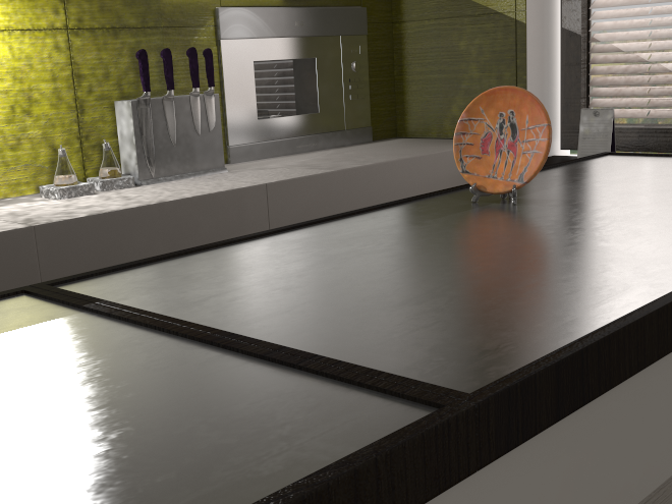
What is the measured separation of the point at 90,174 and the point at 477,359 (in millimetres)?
1894

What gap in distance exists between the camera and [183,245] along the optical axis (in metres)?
2.13

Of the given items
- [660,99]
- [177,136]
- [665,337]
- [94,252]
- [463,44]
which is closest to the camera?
[665,337]

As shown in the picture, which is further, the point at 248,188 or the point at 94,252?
the point at 248,188

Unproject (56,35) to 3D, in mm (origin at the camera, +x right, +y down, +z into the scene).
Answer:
(-724, -562, 2343)

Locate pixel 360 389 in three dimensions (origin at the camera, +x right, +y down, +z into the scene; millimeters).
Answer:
(20, 108, 706)

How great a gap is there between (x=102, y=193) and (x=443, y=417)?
179 centimetres

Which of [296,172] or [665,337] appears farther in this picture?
[296,172]

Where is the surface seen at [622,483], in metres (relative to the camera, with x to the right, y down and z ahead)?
(0.27, 0.22, 0.86)

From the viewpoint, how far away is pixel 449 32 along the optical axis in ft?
10.2

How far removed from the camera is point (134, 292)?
1055 millimetres

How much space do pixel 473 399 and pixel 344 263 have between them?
19.8 inches

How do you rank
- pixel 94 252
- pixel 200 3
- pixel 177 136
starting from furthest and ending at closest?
1. pixel 200 3
2. pixel 177 136
3. pixel 94 252

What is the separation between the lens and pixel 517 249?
117cm

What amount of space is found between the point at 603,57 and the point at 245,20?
46.0 inches

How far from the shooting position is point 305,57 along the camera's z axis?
298cm

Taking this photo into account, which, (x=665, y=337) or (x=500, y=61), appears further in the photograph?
(x=500, y=61)

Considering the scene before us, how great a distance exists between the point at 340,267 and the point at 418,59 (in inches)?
88.2

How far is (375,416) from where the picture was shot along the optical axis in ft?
2.13

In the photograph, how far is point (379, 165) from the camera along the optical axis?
103 inches

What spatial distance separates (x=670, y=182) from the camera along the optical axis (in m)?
1.65

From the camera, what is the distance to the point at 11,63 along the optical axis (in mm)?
2264

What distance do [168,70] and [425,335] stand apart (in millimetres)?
1760
